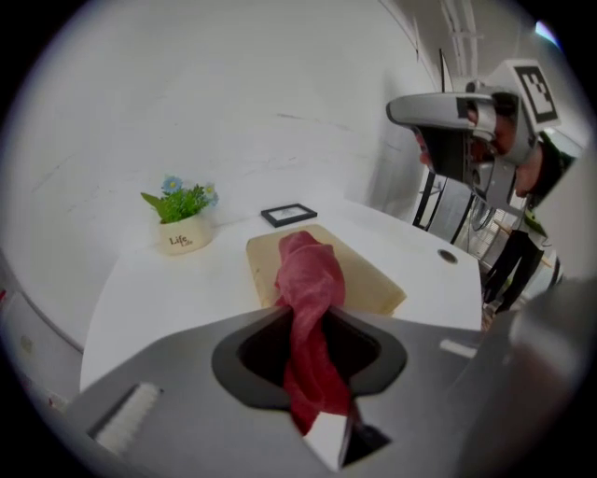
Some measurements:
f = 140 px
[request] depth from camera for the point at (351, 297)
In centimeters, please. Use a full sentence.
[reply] The point at (351, 297) has a depth from the camera of 15 cm.
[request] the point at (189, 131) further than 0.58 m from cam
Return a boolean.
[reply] False
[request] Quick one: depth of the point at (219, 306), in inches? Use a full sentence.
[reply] The z-distance from the camera to the point at (219, 306) is 7 in.
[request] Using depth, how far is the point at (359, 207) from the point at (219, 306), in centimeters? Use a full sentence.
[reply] Going straight from the point at (359, 207) to the point at (219, 306) covers 57 cm.
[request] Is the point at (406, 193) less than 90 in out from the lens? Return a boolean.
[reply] True
